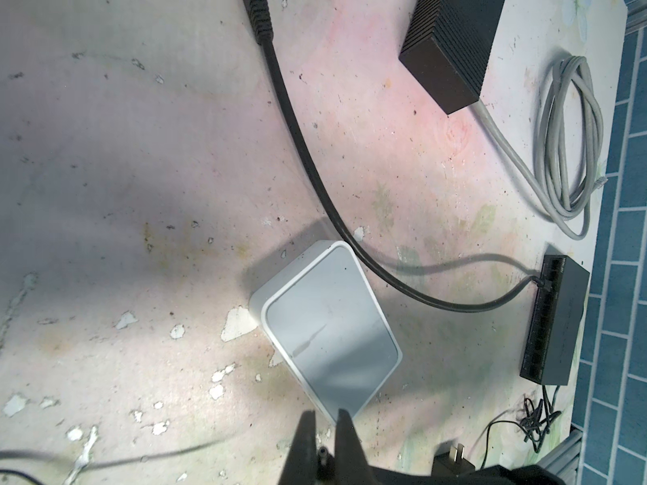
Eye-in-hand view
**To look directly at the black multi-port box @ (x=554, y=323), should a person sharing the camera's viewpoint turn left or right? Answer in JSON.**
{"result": "right"}

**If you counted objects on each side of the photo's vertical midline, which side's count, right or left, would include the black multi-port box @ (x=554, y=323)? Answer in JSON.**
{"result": "right"}

